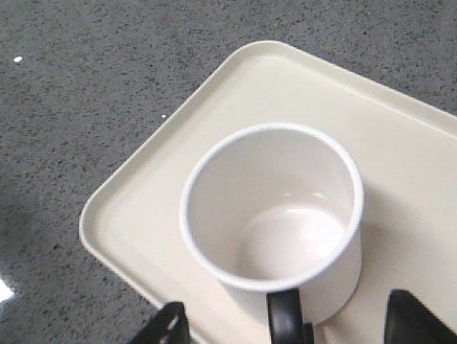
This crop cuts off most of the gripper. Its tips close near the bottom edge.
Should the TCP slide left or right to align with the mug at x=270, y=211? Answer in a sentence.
Aligning the TCP with the mug at x=270, y=211 requires a shift to the left.
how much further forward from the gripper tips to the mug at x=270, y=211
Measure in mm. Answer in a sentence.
The approach-axis offset between the TCP and the mug at x=270, y=211 is 227mm.
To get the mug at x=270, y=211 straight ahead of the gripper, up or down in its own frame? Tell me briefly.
It's down in the gripper's frame.
